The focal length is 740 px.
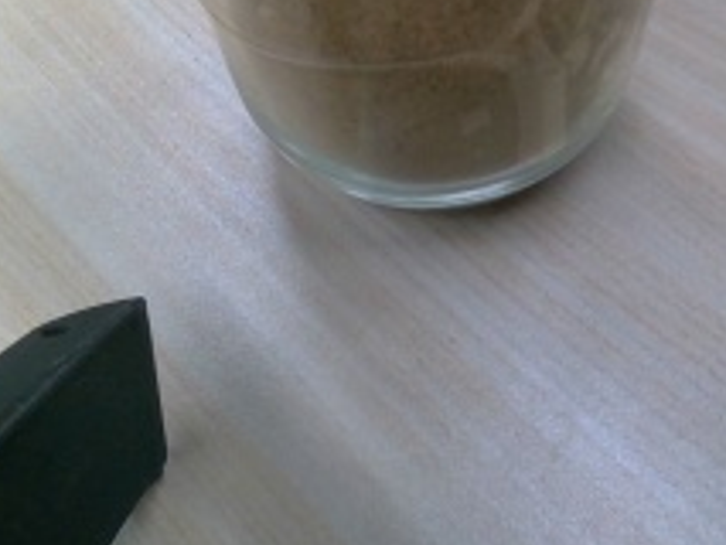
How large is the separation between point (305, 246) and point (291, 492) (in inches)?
1.30

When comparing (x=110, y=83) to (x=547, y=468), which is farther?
(x=110, y=83)

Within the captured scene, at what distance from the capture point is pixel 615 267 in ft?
0.320

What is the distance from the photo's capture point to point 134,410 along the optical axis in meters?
0.077

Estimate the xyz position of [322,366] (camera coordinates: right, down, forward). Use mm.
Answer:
(-5, 12, 96)

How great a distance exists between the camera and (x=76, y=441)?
0.068m

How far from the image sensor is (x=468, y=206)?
0.341 ft

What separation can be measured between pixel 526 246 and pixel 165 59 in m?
0.065

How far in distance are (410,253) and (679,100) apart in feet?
0.161

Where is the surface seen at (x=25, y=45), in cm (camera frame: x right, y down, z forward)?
(-5.4, -3.6, 12.6)

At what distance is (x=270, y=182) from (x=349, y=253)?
0.017 metres

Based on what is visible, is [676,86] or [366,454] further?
[676,86]

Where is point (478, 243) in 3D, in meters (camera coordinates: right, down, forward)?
(0.016, -0.004, 0.101)

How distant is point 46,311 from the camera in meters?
0.103

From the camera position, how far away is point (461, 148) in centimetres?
8.6

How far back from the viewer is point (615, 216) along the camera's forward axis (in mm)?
101

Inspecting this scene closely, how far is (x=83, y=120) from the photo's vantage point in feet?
0.387

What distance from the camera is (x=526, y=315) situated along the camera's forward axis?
9.6 centimetres

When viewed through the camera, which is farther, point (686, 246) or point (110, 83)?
point (110, 83)

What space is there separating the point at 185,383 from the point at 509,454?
4.1cm
